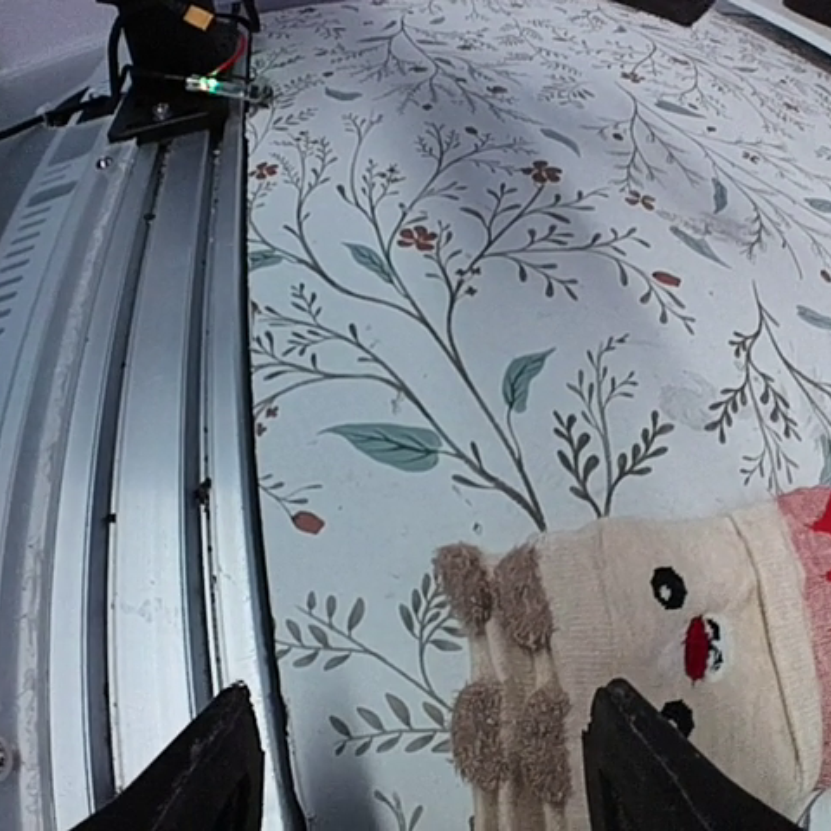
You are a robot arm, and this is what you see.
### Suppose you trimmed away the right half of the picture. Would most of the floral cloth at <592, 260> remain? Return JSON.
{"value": "no"}

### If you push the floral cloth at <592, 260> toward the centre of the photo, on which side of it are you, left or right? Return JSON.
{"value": "right"}

